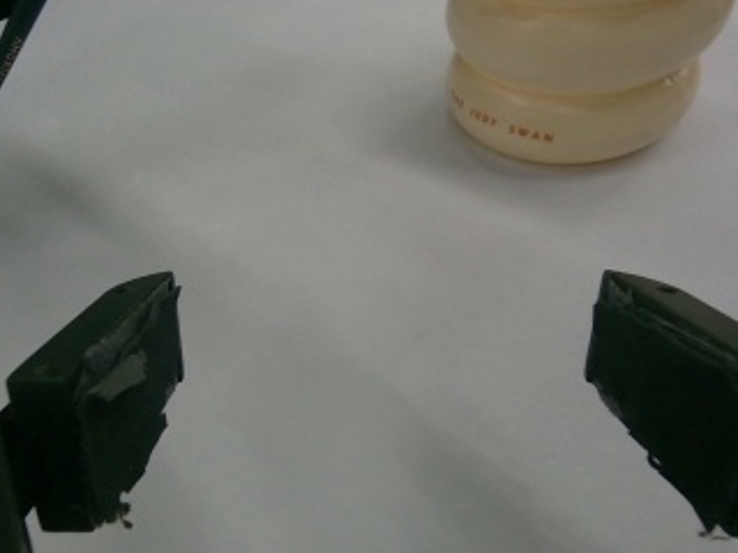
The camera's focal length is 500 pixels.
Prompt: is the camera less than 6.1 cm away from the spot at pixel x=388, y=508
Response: nope

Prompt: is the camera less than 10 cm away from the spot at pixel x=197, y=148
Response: nope

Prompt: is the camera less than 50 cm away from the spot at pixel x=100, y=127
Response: yep

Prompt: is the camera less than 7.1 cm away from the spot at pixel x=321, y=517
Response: nope

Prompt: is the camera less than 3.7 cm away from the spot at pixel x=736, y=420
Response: nope

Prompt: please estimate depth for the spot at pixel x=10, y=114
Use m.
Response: about 0.315 m

